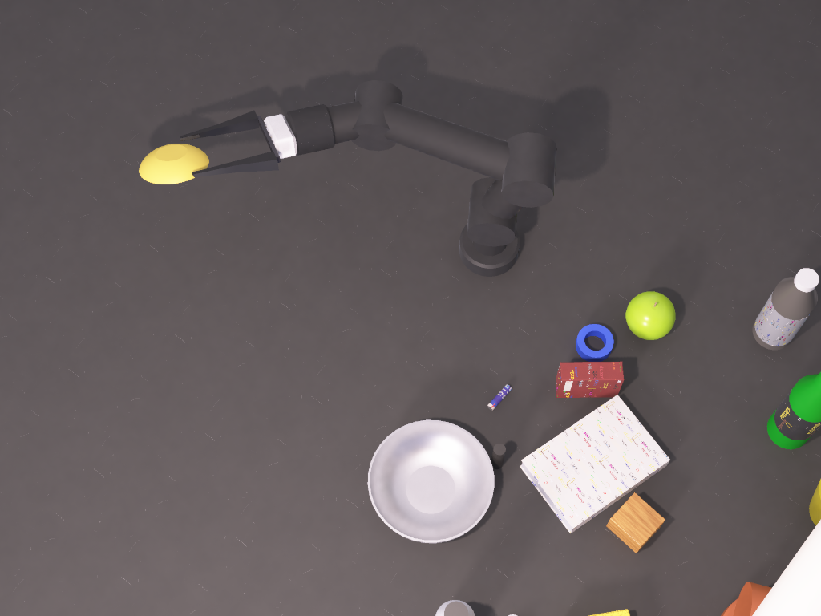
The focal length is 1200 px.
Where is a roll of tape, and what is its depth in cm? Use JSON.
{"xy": [598, 333], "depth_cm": 177.4}
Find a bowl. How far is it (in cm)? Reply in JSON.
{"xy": [172, 164], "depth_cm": 165.4}
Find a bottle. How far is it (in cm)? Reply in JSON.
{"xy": [786, 310], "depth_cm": 166.1}
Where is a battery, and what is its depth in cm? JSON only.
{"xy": [499, 397], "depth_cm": 173.6}
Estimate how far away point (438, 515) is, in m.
1.670
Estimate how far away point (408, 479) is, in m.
1.692
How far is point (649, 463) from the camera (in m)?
1.673
